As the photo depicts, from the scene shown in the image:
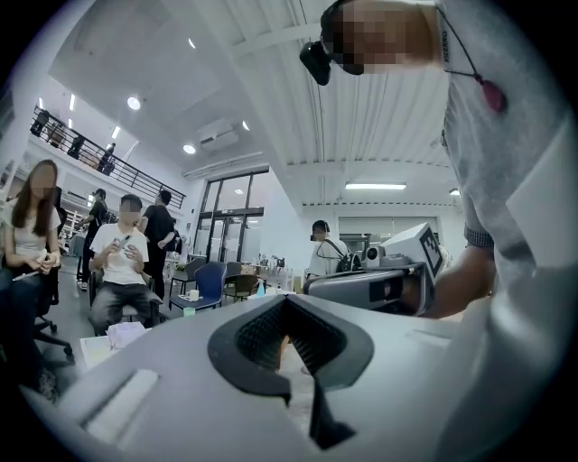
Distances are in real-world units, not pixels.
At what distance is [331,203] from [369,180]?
147.5cm

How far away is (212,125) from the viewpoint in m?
3.698

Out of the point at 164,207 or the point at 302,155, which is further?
the point at 302,155

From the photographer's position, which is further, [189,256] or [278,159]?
[189,256]

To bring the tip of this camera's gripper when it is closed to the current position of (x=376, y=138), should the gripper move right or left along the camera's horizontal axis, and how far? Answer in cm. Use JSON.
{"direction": "right", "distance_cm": 128.1}

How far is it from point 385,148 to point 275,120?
67.08 inches

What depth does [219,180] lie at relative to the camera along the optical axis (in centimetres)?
582.4

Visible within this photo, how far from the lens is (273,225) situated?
4.314 meters

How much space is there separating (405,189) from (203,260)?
4650 millimetres

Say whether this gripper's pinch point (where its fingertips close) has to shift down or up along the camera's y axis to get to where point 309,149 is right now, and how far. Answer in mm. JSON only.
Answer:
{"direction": "up", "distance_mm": 1327}

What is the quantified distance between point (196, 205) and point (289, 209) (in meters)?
4.266

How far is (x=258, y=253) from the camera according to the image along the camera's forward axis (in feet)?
14.863

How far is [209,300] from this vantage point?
117.8 centimetres

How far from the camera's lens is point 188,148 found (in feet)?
13.957

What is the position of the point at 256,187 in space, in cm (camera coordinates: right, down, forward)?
(-122.1, -170.8, 523.3)

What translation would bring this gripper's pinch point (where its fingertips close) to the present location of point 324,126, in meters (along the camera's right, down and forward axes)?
(0.495, -1.423, 1.410)

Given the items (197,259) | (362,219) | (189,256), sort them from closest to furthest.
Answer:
(197,259)
(362,219)
(189,256)

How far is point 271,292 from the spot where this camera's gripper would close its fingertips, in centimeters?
167.2

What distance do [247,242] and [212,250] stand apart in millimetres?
1626

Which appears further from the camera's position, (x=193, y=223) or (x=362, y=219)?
(x=193, y=223)

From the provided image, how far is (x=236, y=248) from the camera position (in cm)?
484.3

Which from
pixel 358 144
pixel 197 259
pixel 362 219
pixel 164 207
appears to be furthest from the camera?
pixel 362 219

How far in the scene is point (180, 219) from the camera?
5.287 meters

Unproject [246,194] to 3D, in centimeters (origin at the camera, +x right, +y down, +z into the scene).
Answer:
(-162.7, -142.8, 525.8)

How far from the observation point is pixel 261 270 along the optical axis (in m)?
3.818

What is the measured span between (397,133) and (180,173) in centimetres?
791.0

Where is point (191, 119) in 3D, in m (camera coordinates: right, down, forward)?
(-3.401, -3.979, 3.492)
